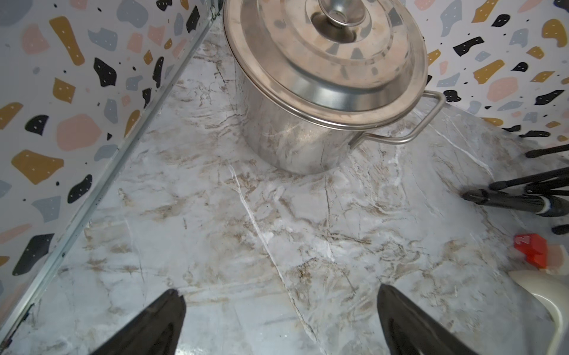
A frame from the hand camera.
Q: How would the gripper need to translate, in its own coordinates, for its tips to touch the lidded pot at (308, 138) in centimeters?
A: 4 cm right, 2 cm up, 20 cm forward.
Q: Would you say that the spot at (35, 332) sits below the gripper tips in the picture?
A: Yes.
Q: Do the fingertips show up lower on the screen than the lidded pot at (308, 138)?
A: Yes.
